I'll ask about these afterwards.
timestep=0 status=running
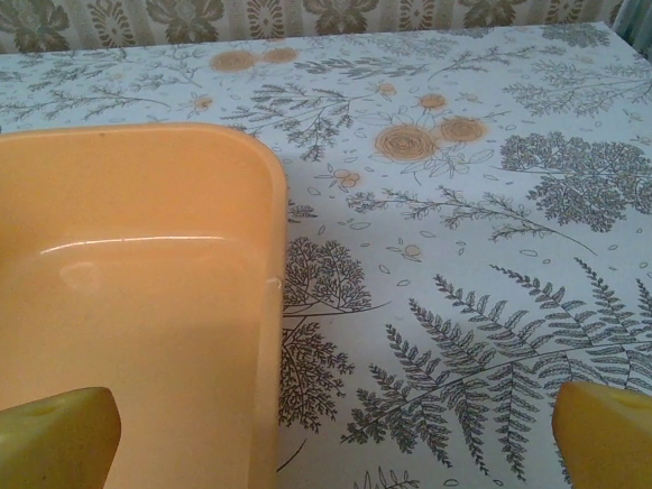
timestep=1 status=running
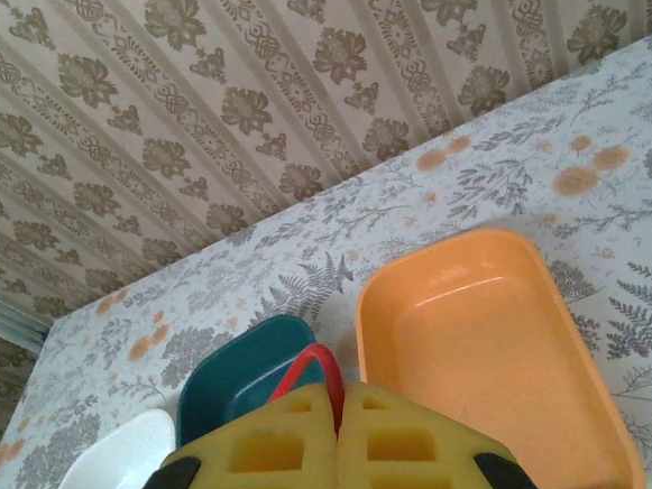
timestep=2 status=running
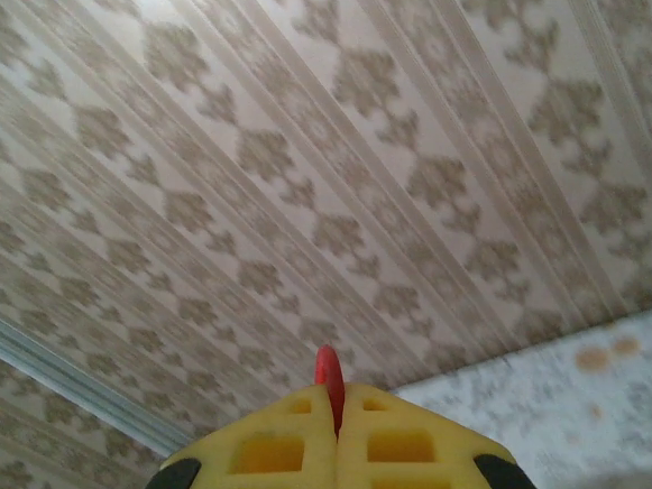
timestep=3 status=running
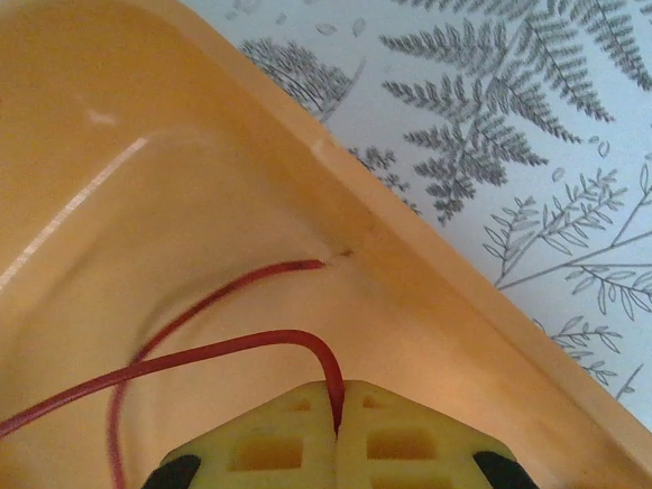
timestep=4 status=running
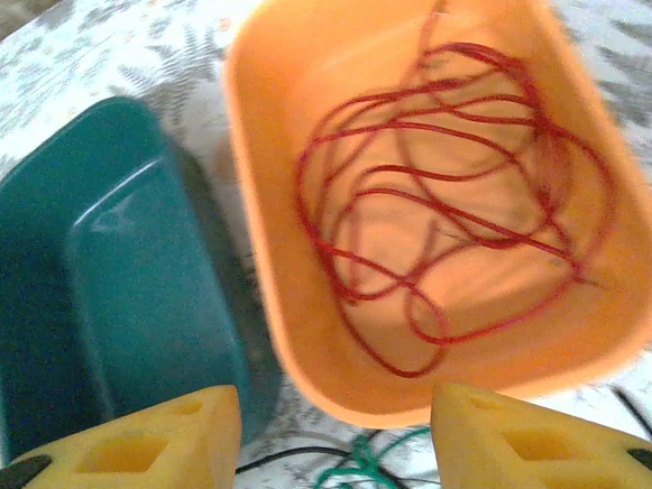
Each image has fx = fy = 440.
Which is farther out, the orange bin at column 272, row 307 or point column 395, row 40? point column 395, row 40
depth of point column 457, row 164 ~25.2 cm
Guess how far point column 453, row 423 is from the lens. ~7.8 cm
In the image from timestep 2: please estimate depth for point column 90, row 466 ~81.9 cm
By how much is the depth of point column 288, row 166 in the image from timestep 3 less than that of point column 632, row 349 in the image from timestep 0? 5.6 cm
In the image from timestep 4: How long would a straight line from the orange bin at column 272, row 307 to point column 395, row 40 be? ~19.0 cm
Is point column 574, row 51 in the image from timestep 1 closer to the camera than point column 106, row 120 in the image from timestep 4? no
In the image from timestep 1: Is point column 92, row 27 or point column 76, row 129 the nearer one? point column 92, row 27
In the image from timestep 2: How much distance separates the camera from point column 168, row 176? ~53.4 cm
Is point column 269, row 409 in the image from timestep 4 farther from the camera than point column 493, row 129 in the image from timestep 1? no
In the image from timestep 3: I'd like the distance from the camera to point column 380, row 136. ~15.4 cm
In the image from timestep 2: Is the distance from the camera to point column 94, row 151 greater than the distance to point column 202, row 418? no
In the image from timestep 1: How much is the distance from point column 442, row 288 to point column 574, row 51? ~36.1 cm
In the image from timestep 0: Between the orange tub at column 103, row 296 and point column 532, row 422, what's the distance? ~19.4 cm
